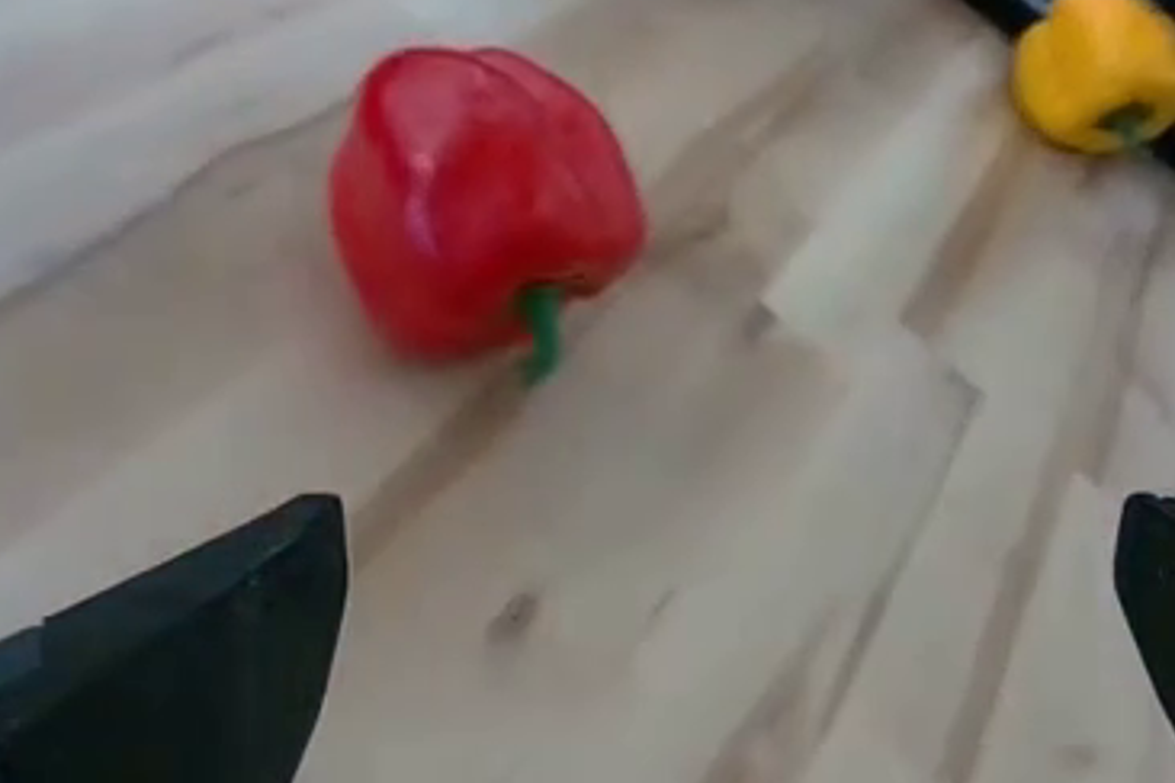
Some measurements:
### Tell me if the yellow pepper at [1109, 72] is wider than 50 millimeters. Return a boolean.
True

### Jaw opening for the red pepper at [489, 223], in mm? No need to be exact.
80 millimeters, roughly.

